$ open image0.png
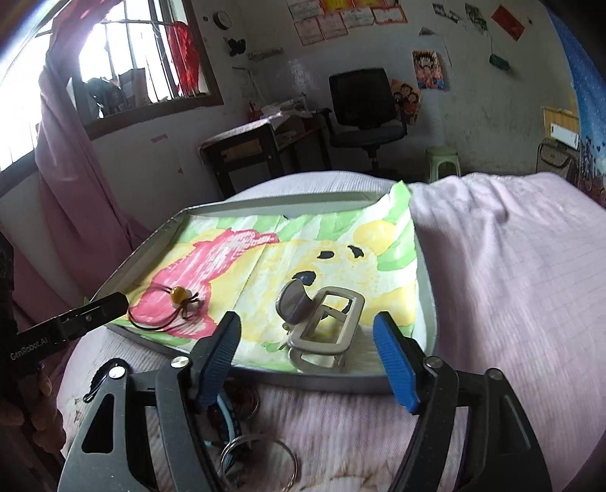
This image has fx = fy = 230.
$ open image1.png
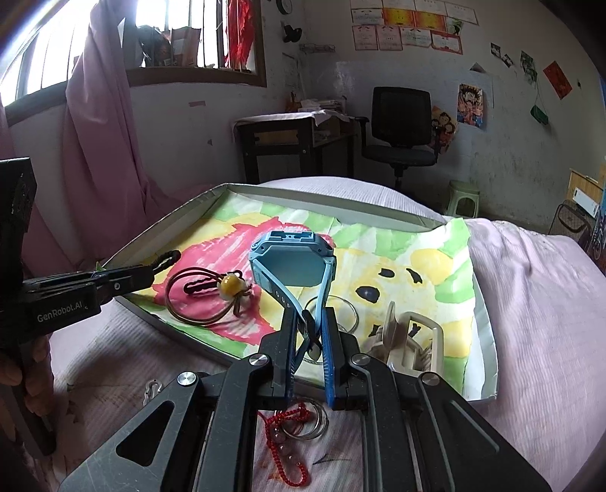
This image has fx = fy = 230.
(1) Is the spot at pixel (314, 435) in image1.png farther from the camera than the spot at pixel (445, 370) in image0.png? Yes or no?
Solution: Yes.
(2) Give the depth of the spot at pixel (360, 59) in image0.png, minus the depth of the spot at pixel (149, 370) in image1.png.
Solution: 123.6 cm.
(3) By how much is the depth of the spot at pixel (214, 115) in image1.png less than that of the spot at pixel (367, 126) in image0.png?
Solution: 68.7 cm.
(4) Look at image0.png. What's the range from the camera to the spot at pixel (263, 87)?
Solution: About 159.1 cm.
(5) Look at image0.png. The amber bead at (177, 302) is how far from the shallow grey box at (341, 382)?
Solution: About 16.6 cm.
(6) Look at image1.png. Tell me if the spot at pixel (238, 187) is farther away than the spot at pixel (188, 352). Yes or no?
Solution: Yes.
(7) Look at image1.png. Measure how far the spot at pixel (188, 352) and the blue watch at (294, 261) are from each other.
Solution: About 10.8 cm.
